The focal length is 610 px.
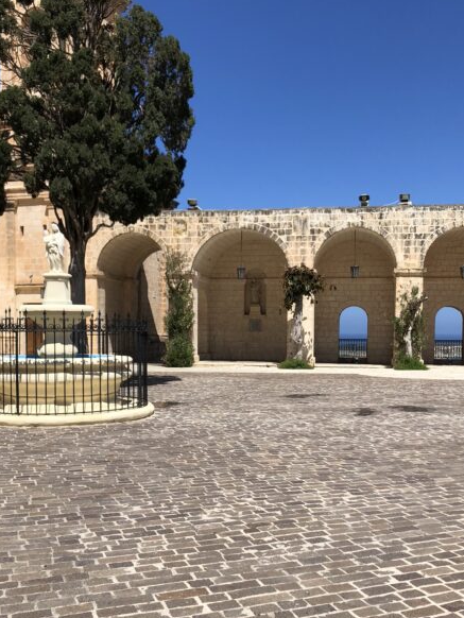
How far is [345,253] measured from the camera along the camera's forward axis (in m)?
27.0

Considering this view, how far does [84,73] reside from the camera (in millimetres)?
14739

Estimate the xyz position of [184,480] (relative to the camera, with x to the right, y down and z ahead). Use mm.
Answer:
(-497, 1785, 6250)

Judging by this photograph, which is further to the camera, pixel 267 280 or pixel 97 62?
pixel 267 280

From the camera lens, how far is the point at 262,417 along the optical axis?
1076cm

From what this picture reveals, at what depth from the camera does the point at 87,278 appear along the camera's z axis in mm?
24175

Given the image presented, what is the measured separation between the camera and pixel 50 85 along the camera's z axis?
48.5 feet

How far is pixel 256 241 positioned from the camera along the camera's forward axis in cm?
2719

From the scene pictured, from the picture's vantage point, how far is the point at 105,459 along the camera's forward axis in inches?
285

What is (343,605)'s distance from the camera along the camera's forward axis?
11.2 ft

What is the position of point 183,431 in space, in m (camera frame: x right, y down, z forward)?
(-0.75, 1.88, 9.25)

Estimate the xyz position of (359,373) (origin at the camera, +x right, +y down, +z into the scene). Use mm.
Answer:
(4450, 2251, 21244)

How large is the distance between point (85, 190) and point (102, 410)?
248 inches

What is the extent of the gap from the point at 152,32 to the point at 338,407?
1030 centimetres

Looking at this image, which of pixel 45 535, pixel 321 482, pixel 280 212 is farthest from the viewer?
pixel 280 212

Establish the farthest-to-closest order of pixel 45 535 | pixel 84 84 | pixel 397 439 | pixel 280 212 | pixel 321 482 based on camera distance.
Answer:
pixel 280 212 → pixel 84 84 → pixel 397 439 → pixel 321 482 → pixel 45 535

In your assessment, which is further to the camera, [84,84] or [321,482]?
[84,84]

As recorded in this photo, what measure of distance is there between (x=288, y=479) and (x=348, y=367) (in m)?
18.2

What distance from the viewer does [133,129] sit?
614 inches

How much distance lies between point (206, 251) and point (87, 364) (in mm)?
14377

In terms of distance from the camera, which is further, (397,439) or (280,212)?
(280,212)

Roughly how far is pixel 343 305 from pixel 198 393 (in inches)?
554

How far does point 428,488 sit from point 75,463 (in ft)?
12.8
